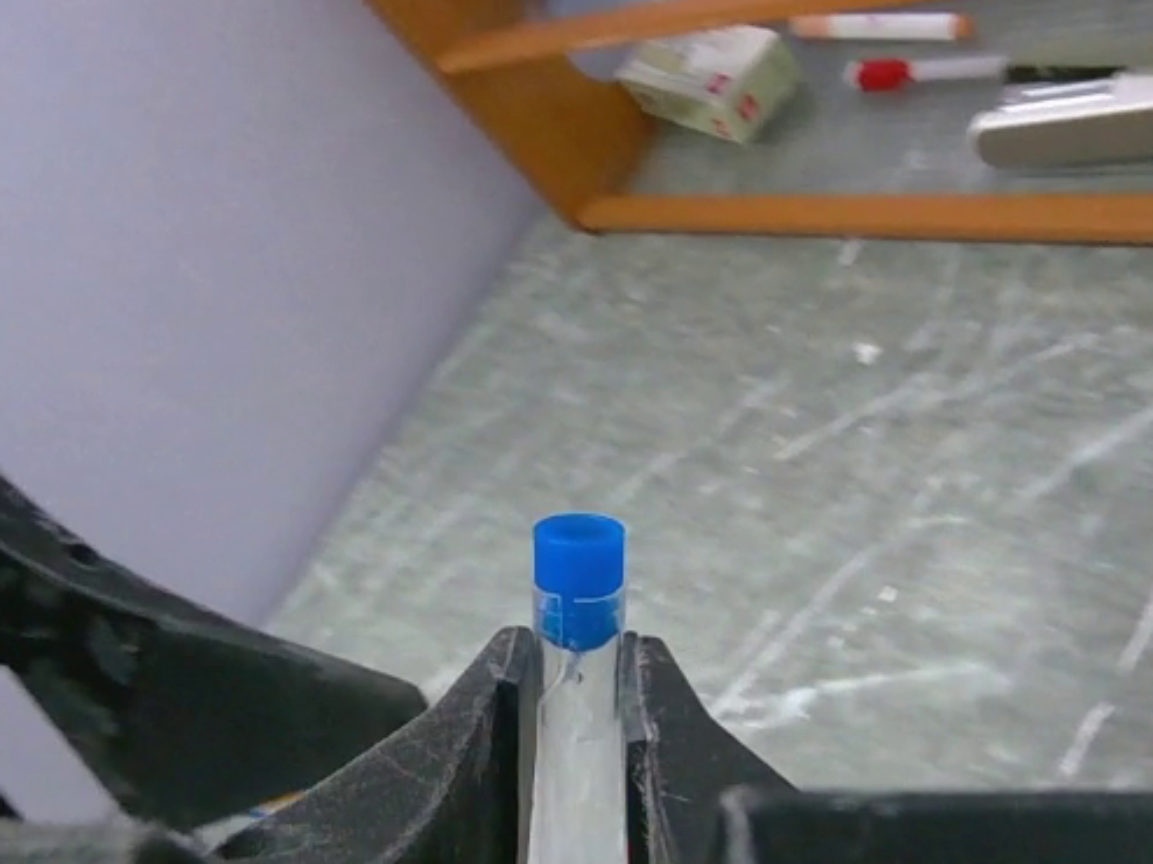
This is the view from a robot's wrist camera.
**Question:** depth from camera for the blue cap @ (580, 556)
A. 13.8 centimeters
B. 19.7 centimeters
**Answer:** A.

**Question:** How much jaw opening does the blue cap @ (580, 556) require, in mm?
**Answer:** 12 millimeters.

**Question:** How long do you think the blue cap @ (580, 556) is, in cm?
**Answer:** 1.9 centimeters.

